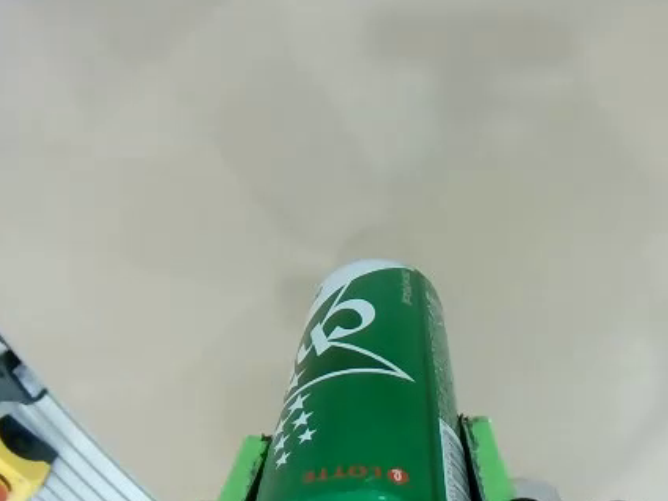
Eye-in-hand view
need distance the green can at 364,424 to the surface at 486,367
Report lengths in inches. 6.0 in
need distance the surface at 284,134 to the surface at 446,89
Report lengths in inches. 2.9 in
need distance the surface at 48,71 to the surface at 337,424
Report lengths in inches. 10.0 in
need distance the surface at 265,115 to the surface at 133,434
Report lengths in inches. 8.9 in
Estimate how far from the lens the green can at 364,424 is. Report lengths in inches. 4.9 in
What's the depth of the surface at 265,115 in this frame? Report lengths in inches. 9.9 in
